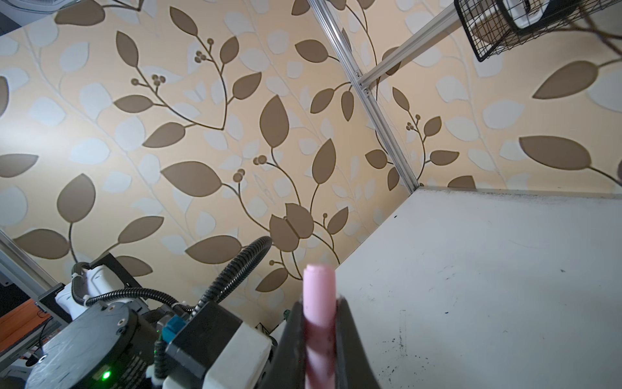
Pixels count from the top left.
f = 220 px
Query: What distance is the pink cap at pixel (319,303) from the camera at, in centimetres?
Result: 8.1 centimetres
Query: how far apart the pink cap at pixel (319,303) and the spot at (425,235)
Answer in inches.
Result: 23.6 inches
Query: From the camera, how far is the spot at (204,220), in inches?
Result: 25.6 inches
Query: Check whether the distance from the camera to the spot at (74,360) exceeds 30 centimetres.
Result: No
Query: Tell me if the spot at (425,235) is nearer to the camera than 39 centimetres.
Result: No
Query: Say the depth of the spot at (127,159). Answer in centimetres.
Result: 58.1 centimetres
